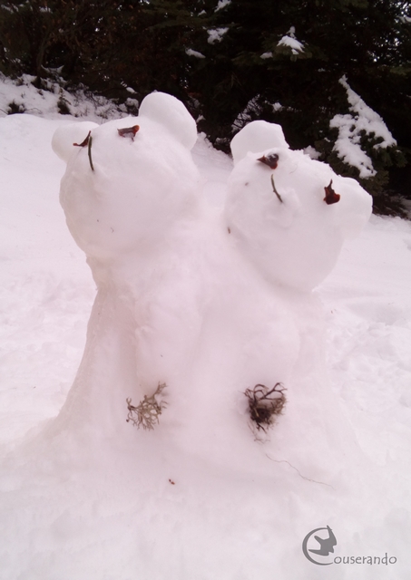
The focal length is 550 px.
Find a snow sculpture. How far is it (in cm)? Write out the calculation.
Pixel: (202, 283)
Endpoints: (156, 92), (246, 468)
Span in pixels = √((246 - 156)² + (468 - 92)²) = 387 px
Physical span ≈ 55.5 cm
Depth = focal length × physical span / span in pixels = 550 × 55.5 / 387 = 78.9 cm
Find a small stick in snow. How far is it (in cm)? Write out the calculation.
Pixel: (89, 149)
Endpoints: (89, 130), (92, 170)
Span in pixels = √((92 - 89)² + (170 - 130)²) = 40 px
Physical span ≈ 5.5 cm
Depth = focal length × physical span / span in pixels = 550 × 5.5 / 40 = 75.6 cm
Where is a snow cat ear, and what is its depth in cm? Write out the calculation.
Pixel: (171, 117)
Endpoints: (146, 96), (196, 139)
Span in pixels = √((196 - 146)² + (139 - 96)²) = 66 px
Physical span ≈ 9.8 cm
Depth = focal length × physical span / span in pixels = 550 × 9.8 / 66 = 81.7 cm
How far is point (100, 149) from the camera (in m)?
0.753
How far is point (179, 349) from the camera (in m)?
0.734
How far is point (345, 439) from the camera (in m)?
0.839
